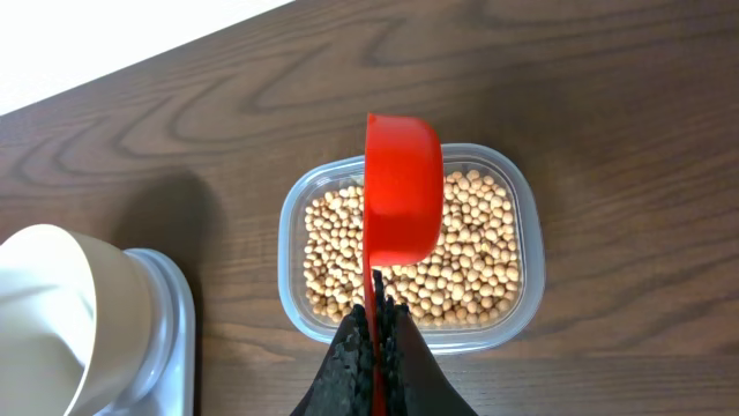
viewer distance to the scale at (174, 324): 33.1 centimeters.
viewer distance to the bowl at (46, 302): 35.0 centimeters.
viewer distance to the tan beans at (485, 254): 22.0 centimeters.
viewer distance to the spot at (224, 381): 33.0 centimeters.
